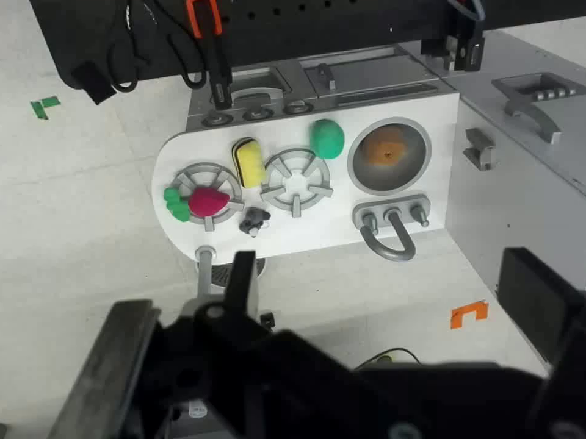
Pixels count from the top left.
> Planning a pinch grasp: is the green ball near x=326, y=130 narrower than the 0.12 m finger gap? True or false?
true
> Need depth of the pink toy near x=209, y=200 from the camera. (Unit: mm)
818 mm
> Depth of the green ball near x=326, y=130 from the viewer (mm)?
786 mm
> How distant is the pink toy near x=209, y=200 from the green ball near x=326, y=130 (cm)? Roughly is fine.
25 cm
